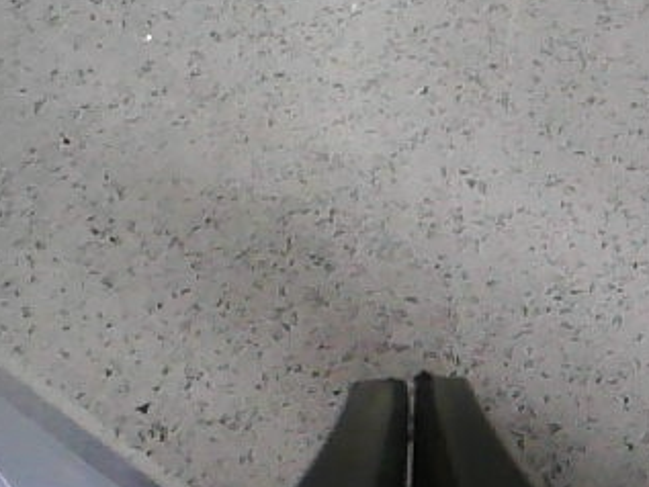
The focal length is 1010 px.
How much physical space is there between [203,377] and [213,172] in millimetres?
65

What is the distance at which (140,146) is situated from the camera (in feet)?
0.987

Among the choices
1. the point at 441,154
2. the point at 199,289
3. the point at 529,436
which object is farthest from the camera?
the point at 441,154

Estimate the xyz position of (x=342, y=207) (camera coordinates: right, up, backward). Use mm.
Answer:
(5, 10, -287)

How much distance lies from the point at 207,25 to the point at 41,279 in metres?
0.102

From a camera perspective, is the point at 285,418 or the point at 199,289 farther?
the point at 199,289

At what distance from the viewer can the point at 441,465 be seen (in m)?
0.092

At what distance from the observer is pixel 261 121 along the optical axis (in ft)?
1.000

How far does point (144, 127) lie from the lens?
0.305 m

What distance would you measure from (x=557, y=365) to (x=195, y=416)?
9.2 centimetres

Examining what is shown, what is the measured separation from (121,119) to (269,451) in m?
0.116

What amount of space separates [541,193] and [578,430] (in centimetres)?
7.3

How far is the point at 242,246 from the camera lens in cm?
28.1

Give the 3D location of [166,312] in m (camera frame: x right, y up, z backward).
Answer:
(-0.041, -0.018, -0.270)

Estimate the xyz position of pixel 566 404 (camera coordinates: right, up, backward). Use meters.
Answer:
(0.061, -0.040, -0.251)

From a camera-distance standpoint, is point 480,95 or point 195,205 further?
point 480,95

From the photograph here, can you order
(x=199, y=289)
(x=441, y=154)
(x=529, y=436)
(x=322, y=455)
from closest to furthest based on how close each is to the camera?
(x=322, y=455) → (x=529, y=436) → (x=199, y=289) → (x=441, y=154)

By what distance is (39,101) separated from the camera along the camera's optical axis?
12.28 inches

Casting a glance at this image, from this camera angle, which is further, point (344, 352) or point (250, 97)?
point (250, 97)

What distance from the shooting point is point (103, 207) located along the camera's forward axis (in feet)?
0.948

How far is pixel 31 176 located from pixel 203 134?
50 millimetres

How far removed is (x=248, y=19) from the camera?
329 millimetres

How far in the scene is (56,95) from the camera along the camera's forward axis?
0.313 meters
